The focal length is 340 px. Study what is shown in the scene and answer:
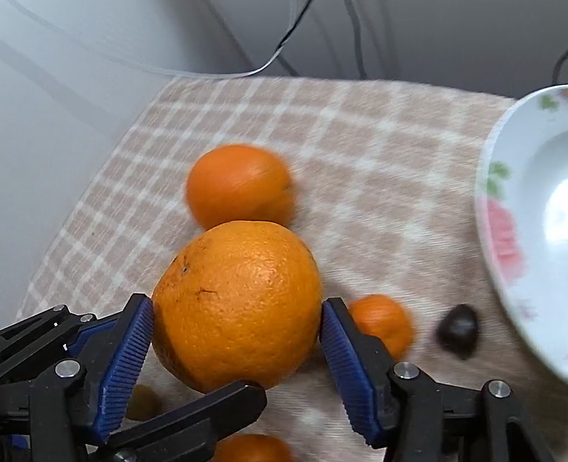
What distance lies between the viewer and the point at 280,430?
16.2 centimetres

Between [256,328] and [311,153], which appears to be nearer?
[256,328]

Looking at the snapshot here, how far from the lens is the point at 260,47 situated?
0.475 m

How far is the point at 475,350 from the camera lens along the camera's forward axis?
14.5 cm

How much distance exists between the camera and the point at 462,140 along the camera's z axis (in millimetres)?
201

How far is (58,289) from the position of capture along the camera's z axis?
0.954 ft

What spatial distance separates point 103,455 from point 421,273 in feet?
0.549

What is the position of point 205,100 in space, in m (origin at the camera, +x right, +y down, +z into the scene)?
(-0.081, -0.140, 0.340)

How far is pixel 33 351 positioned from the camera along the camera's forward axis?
116mm

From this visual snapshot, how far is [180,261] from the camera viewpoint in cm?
12.2

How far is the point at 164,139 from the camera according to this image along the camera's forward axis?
1.109ft

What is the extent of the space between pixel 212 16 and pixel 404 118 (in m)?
0.377

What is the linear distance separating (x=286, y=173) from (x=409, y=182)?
0.257ft

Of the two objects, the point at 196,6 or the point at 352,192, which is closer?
the point at 352,192

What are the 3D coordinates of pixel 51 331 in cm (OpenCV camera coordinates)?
(-11.0, 5.1, 13.2)

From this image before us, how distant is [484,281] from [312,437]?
12.0 centimetres

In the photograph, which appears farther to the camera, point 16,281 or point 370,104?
point 16,281
